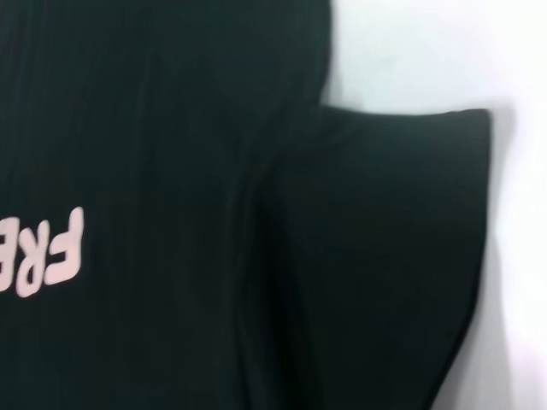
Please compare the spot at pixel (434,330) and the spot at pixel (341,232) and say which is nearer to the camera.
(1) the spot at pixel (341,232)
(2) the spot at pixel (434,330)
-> (2) the spot at pixel (434,330)
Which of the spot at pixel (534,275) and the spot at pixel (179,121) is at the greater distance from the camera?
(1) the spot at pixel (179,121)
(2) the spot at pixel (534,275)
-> (1) the spot at pixel (179,121)
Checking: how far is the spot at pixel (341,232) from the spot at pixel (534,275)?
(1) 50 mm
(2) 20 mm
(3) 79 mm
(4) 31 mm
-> (3) 79 mm
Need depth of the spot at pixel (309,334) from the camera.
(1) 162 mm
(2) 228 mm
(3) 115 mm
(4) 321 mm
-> (2) 228 mm
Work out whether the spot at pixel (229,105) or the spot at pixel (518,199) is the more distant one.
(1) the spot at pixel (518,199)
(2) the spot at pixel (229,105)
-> (2) the spot at pixel (229,105)
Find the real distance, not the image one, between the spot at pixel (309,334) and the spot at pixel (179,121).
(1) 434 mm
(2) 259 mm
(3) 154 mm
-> (3) 154 mm
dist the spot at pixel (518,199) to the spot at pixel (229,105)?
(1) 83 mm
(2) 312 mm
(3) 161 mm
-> (3) 161 mm
